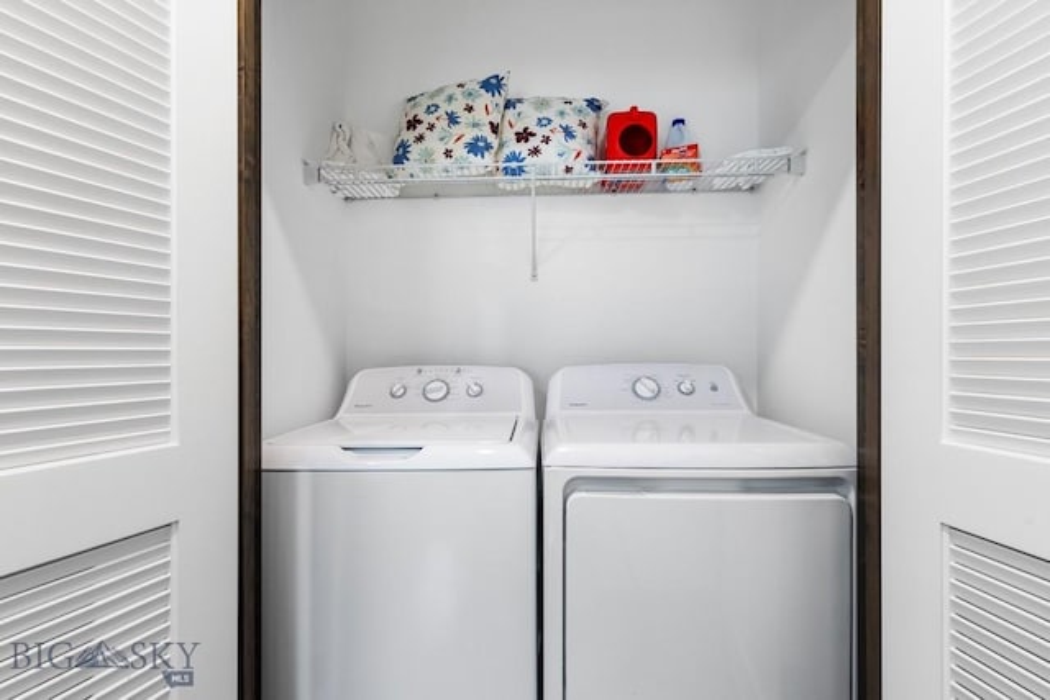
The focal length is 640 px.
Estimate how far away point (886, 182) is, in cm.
113.6
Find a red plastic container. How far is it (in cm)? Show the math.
Position in the image: (629, 146)
Endpoints: (620, 190), (637, 107)
Apparent size = √((637 − 620)² + (190 − 107)²) = 85 px
Actual size ≈ 25.9 cm
Depth = focal length × actual size ÷ apparent size = 640 × 25.9 ÷ 85 = 195.0 cm
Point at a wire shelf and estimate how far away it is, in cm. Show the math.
Position in the image: (555, 182)
Endpoints: (309, 177), (801, 168)
Apparent size = √((801 − 309)² + (177 − 168)²) = 492 px
Actual size ≈ 148.5 cm
Depth = focal length × actual size ÷ apparent size = 640 × 148.5 ÷ 492 = 193.2 cm
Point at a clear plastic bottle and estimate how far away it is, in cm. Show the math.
Position in the image: (680, 153)
Endpoints: (680, 117), (680, 189)
Apparent size = 189 − 117 = 72 px
Actual size ≈ 22.6 cm
Depth = focal length × actual size ÷ apparent size = 640 × 22.6 ÷ 72 = 200.9 cm
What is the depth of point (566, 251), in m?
2.128
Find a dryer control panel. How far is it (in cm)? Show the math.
Position in the image: (645, 387)
Endpoints: (550, 389), (739, 387)
Apparent size = √((739 − 550)² + (389 − 387)²) = 189 px
Actual size ≈ 57.5 cm
Depth = focal length × actual size ÷ apparent size = 640 × 57.5 ÷ 189 = 194.7 cm
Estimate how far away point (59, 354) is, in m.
0.944
